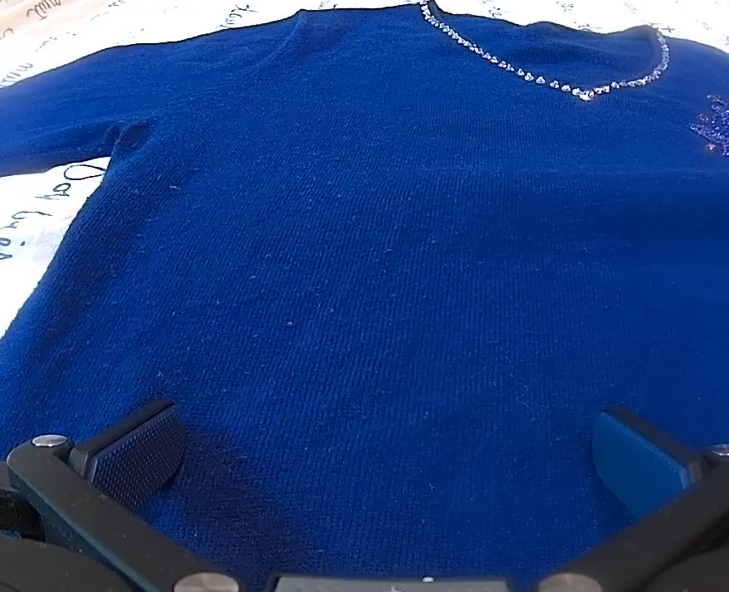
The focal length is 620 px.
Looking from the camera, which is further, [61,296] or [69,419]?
[61,296]

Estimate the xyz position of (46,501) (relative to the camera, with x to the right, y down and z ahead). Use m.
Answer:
(-0.047, 0.030, 0.080)

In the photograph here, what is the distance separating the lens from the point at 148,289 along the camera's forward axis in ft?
0.625

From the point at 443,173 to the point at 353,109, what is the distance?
2.93 inches

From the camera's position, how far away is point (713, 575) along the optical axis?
5.8cm

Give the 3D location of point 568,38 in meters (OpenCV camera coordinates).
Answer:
(0.137, -0.174, 0.382)

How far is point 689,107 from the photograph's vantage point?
0.312 meters

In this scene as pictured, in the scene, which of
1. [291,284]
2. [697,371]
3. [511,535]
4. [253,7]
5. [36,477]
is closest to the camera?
[36,477]

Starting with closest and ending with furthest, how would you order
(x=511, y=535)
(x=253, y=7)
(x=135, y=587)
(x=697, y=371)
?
1. (x=135, y=587)
2. (x=511, y=535)
3. (x=697, y=371)
4. (x=253, y=7)

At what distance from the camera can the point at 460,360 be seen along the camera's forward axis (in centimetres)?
17.2

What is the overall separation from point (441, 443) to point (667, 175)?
16.9 cm

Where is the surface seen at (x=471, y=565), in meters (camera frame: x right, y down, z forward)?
(0.023, 0.059, 0.127)

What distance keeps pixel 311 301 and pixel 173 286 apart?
0.045 m

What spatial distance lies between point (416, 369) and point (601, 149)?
0.532 feet

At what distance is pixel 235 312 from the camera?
18.5 cm

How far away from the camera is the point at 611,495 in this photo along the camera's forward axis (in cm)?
13.8

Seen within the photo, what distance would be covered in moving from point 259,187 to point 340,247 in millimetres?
49

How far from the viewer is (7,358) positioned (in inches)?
6.35

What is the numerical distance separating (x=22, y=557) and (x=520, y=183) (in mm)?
213

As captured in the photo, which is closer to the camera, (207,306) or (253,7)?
(207,306)

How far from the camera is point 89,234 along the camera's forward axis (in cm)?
20.2

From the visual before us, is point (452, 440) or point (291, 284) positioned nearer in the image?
point (452, 440)

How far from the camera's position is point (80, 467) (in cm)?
9.8
